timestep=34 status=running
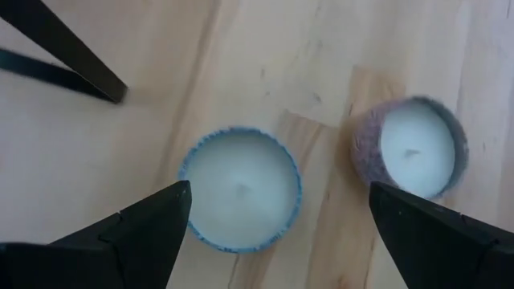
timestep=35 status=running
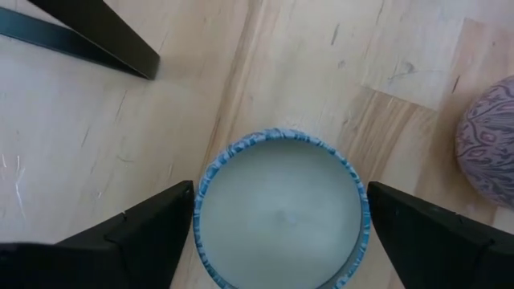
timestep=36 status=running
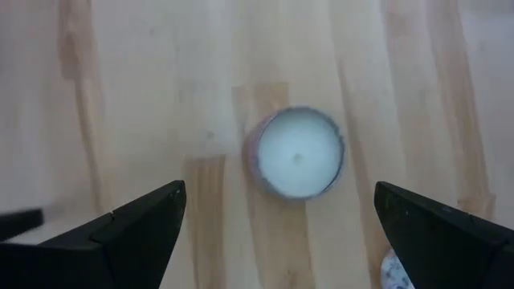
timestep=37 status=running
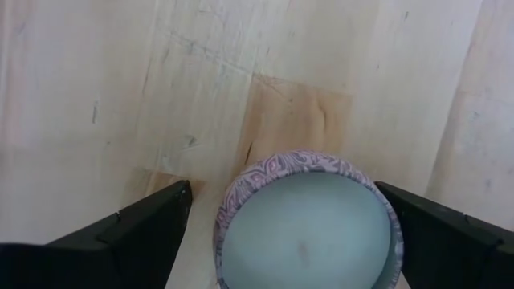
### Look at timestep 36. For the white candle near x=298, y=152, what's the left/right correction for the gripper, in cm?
Approximately 1.4 cm right.

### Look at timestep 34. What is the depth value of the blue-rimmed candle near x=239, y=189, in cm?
I'd say 12.6 cm.

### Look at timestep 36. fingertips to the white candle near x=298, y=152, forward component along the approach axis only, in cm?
5.2 cm ahead.

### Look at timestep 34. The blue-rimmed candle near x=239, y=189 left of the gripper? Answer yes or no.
Yes

